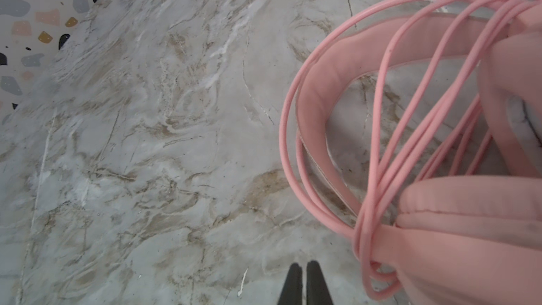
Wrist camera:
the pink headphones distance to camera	65 mm
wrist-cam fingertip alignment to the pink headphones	right 60 mm, up 31 mm
